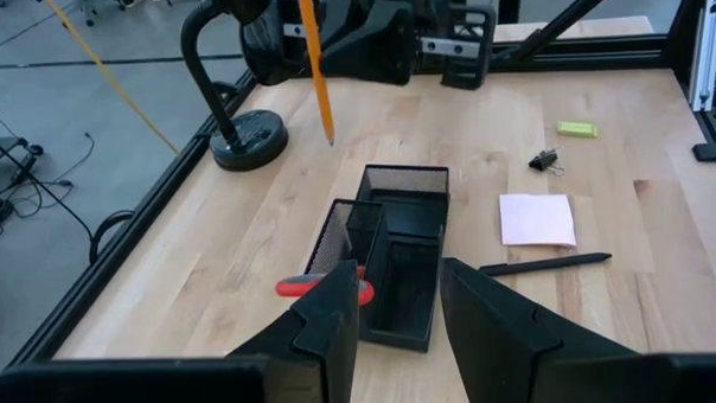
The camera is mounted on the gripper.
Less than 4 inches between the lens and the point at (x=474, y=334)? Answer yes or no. Yes
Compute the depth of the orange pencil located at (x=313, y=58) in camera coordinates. The z-distance from the camera to the orange pencil located at (x=313, y=58) is 9.5 inches.
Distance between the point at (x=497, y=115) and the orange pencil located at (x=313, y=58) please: Straight-line distance, the point at (x=497, y=115) to the orange pencil located at (x=313, y=58): 16.4 inches.
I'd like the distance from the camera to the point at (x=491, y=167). The picture puts the point at (x=491, y=167) at a depth of 20.1 inches.
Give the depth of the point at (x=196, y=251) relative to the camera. The camera sees the point at (x=196, y=251) at a depth of 19.9 inches.
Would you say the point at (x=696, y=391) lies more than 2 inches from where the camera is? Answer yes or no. No
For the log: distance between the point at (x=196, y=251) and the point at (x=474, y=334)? The direct distance between the point at (x=196, y=251) and the point at (x=474, y=334) works out to 19.2 inches.
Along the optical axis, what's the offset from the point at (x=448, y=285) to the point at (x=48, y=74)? The additional distance from the camera to the point at (x=48, y=74), beyond the point at (x=448, y=285), is 131.1 inches.
